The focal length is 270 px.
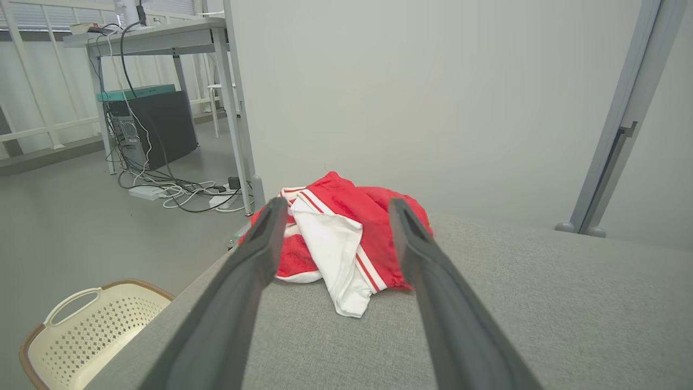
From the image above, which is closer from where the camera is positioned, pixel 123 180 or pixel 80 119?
pixel 123 180

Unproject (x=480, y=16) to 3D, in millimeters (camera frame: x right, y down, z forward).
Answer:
(289, -372, 557)

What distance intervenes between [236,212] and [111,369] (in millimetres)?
1000

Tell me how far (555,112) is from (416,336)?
59.8 centimetres

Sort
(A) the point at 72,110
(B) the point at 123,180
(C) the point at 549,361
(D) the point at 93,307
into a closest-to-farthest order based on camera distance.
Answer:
(C) the point at 549,361 → (D) the point at 93,307 → (B) the point at 123,180 → (A) the point at 72,110

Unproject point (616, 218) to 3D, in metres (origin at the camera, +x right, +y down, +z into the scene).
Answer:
(0.647, 0.071, 0.607)

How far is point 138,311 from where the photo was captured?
0.626 meters

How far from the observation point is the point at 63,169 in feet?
5.867

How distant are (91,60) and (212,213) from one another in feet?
3.608

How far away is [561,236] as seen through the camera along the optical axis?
40.9 cm

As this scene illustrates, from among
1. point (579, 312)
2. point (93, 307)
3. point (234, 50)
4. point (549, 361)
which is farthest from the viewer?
point (234, 50)

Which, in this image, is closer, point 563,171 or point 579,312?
point 579,312

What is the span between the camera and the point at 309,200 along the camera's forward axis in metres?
0.349

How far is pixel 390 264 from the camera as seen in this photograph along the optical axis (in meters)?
0.290

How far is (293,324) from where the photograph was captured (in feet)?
0.893

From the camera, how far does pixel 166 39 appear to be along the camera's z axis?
104.0cm

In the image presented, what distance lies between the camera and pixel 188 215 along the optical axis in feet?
3.918

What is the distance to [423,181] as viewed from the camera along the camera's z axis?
0.749 metres

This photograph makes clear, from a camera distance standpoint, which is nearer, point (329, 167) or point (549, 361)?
point (549, 361)

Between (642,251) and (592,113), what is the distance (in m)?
0.332

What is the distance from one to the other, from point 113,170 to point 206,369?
2187 mm

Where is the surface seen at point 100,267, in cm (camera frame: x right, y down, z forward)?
(-86.8, 27.7, 89.6)

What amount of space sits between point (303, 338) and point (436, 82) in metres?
0.614
